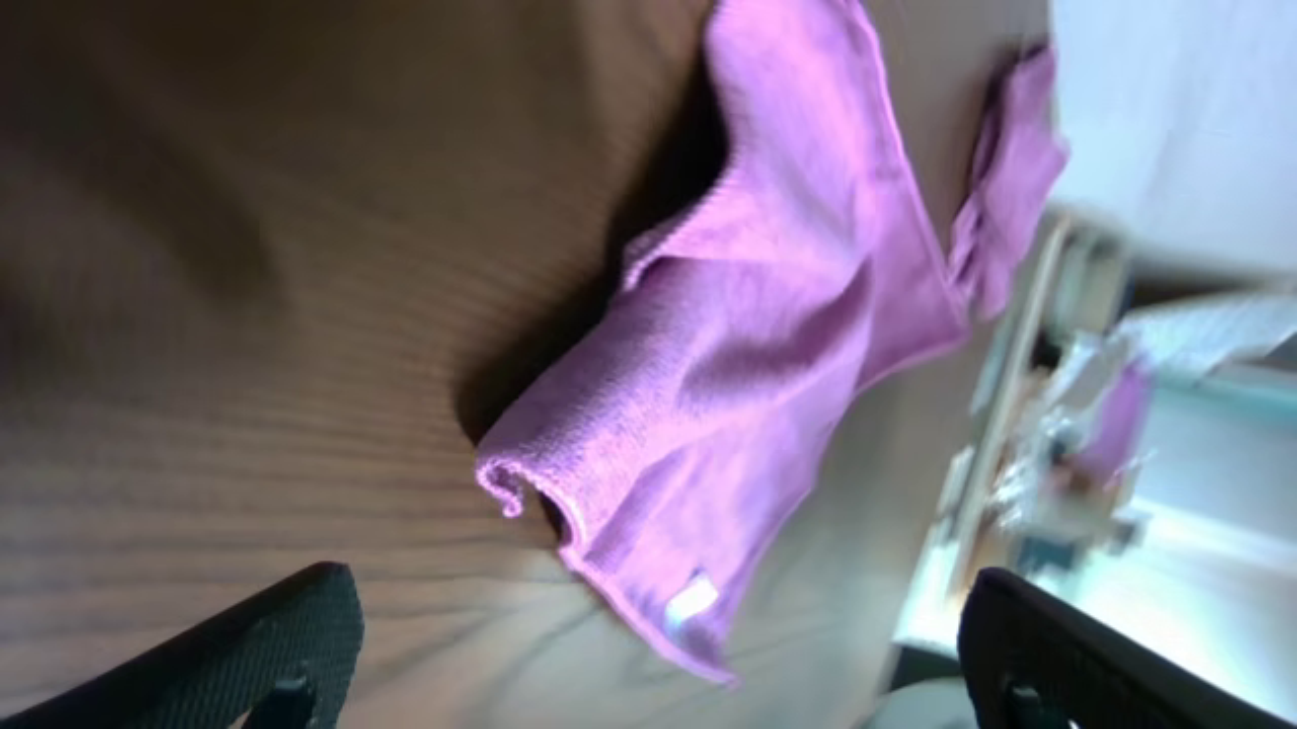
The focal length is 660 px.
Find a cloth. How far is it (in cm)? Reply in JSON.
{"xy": [791, 294], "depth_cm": 31.5}
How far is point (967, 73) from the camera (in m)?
0.464
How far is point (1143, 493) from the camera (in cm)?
280.4
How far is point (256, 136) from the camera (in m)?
0.120
